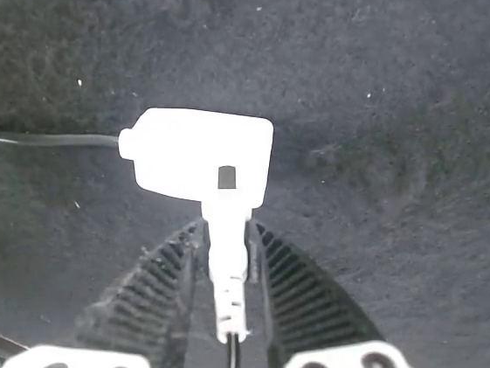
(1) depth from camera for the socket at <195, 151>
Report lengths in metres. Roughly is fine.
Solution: 0.13 metres
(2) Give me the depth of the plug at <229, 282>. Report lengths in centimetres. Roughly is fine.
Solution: 12 centimetres
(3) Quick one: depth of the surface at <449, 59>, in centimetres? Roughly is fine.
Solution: 13 centimetres
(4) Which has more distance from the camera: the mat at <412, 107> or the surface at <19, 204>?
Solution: the surface at <19, 204>
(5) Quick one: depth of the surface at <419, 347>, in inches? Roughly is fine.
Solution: 9 inches
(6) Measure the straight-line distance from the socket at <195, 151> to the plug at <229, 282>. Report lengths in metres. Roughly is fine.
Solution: 0.04 metres
